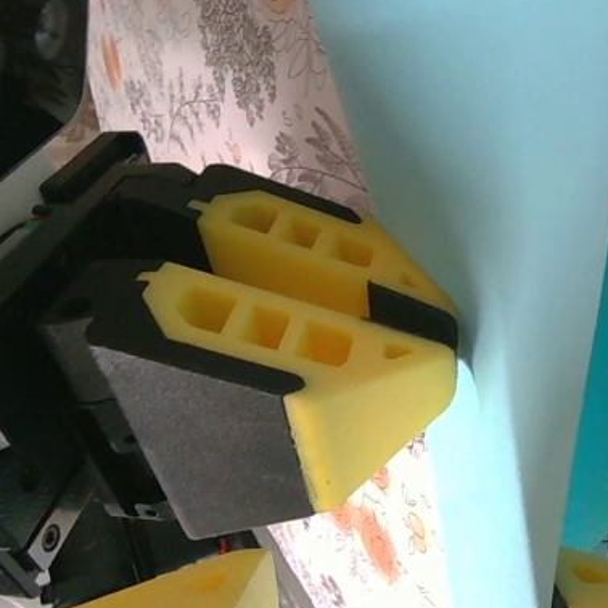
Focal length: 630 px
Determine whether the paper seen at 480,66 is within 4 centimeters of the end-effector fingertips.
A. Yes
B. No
B. No
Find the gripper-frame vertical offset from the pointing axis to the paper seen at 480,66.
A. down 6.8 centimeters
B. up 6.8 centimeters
B. up 6.8 centimeters
